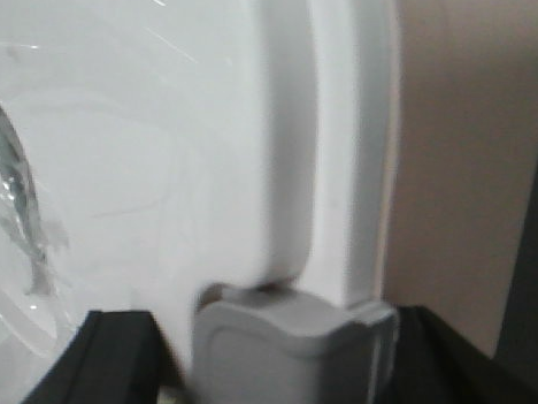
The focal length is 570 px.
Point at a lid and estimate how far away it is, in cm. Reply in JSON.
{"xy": [135, 130], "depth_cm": 10.7}
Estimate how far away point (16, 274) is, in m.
0.21
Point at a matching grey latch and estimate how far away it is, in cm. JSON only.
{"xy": [285, 383], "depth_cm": 8.4}
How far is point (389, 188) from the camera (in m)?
0.09
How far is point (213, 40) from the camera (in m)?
0.08
